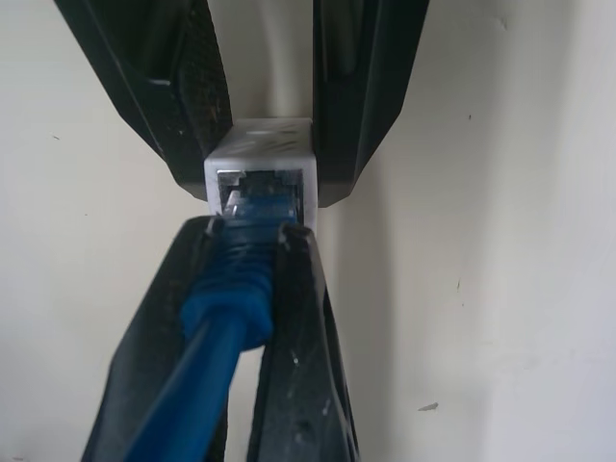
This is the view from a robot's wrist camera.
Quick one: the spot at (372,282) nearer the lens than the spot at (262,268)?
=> no
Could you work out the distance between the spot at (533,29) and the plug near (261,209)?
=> roughly 0.080 metres
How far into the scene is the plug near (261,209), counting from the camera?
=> roughly 0.064 metres
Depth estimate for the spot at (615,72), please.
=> roughly 0.091 metres
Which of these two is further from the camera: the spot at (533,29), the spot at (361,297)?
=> the spot at (361,297)
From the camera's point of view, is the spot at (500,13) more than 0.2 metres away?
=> no
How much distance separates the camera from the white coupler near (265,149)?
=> roughly 0.074 metres
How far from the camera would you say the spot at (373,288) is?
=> roughly 0.119 metres
